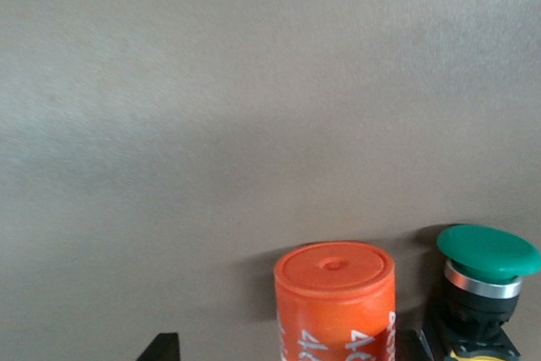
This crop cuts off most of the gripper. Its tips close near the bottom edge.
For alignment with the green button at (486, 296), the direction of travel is right.
